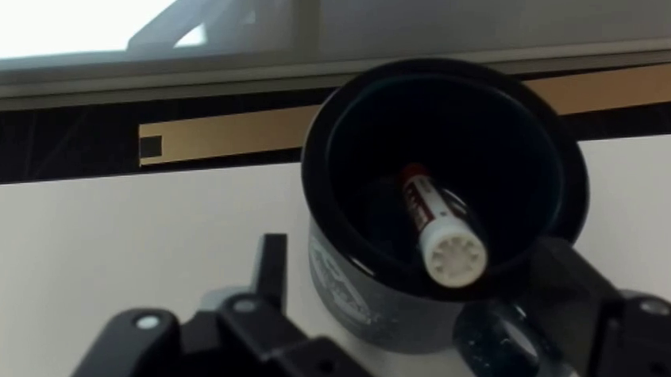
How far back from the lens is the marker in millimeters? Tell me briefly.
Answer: Measured from the camera, the marker is 201 millimetres away.
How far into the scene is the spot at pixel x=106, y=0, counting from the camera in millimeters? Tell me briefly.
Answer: From where the picture was taken, the spot at pixel x=106, y=0 is about 1057 millimetres away.
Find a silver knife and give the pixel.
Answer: The camera can't see the silver knife from here.
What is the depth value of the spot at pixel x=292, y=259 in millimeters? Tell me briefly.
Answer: The spot at pixel x=292, y=259 appears at a camera distance of 290 millimetres.
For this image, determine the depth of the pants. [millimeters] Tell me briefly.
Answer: The camera can't see the pants from here.
